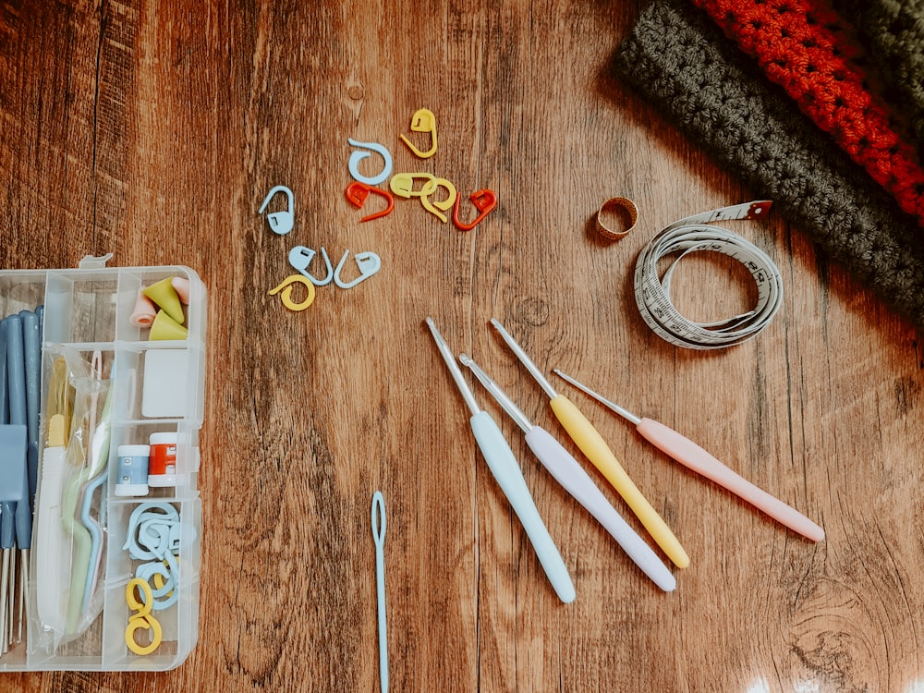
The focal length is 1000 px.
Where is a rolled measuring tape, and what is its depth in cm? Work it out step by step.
Pixel: (707, 242)
Opposite edges: (651, 327), (772, 203)
Span in the image = √((772 − 651)² + (327 − 203)²) = 173 px
Physical span ≈ 7.6 cm
Depth = focal length × physical span / span in the image = 1000 × 7.6 / 173 = 43.9 cm
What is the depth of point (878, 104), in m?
0.423
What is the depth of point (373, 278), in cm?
44.9
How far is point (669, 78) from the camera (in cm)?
43.7
